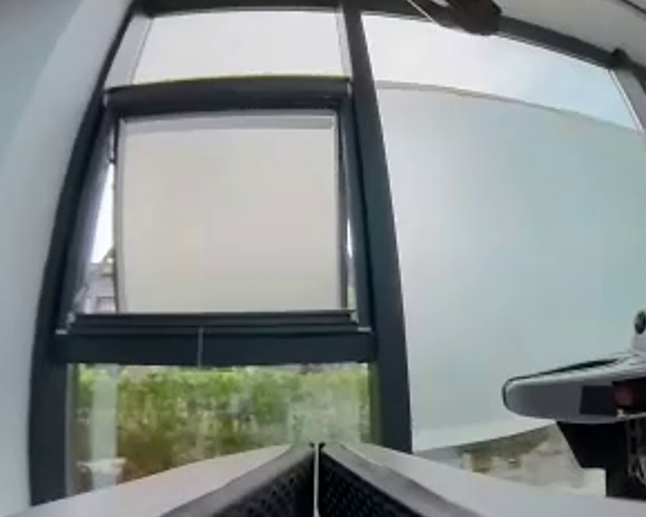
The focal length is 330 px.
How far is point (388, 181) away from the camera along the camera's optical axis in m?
1.023

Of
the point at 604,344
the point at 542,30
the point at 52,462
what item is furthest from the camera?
the point at 542,30

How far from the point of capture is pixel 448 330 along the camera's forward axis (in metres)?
0.953

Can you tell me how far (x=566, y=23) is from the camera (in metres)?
1.486

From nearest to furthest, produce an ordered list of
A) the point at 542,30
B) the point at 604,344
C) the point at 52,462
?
the point at 52,462
the point at 604,344
the point at 542,30

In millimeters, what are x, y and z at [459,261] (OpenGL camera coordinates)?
(431, -8, -1025)

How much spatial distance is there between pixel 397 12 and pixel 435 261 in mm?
1195

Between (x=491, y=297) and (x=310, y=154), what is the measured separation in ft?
2.431

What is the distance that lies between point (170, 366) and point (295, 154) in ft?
2.482

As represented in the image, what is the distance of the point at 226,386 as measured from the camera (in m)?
0.861

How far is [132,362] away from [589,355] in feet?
4.810

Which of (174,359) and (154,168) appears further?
(154,168)

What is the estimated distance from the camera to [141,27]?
121.4 centimetres

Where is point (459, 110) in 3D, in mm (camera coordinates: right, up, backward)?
(531, 581, -1222)

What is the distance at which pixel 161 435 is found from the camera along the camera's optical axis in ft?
2.657

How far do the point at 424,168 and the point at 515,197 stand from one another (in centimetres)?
36.3

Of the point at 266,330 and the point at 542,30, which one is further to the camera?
the point at 542,30

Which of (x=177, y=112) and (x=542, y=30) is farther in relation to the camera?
(x=542, y=30)

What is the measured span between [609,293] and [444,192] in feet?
2.547

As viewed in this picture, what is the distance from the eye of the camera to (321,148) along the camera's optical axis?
1.106 m

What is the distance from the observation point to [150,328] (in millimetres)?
809

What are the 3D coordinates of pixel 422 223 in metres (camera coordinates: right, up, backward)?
(0.313, 0.111, -1.046)

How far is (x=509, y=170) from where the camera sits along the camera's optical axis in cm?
116.5
